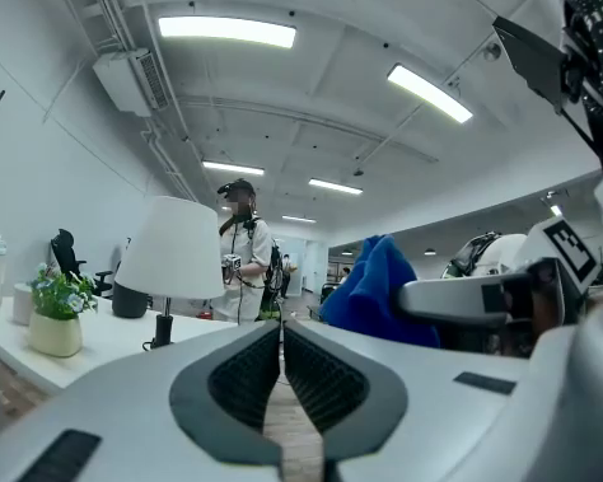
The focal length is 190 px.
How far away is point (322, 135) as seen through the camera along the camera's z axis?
3.393 m

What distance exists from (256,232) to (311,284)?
4716 mm

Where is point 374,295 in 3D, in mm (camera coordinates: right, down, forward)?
(55, 41, 140)

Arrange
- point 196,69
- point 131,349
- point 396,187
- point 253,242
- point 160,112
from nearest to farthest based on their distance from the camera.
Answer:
point 131,349 → point 253,242 → point 196,69 → point 160,112 → point 396,187

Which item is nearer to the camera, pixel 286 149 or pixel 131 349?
pixel 131 349

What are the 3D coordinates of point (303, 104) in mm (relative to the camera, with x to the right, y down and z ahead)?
(67, -2100, 2567)

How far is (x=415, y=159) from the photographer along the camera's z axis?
12.094 feet

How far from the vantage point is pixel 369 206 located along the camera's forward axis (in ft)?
17.572

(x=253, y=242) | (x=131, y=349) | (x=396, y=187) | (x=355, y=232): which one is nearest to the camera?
(x=131, y=349)

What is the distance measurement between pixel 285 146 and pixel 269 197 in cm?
279.5

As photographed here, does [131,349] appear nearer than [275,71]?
Yes

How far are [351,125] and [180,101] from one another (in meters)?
2.881

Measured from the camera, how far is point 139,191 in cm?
303.7

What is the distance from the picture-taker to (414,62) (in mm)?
1597

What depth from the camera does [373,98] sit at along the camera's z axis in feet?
7.651

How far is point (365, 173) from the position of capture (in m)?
4.481

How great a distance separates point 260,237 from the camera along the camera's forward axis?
118.2 centimetres

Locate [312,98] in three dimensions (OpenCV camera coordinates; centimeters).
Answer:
(20.1, -211.1, 243.5)

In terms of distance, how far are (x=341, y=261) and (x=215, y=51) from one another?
5.756 metres

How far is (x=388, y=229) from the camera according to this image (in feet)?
15.082

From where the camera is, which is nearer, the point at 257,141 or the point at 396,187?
the point at 257,141

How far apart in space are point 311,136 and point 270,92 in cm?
128.9

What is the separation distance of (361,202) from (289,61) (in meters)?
4.464
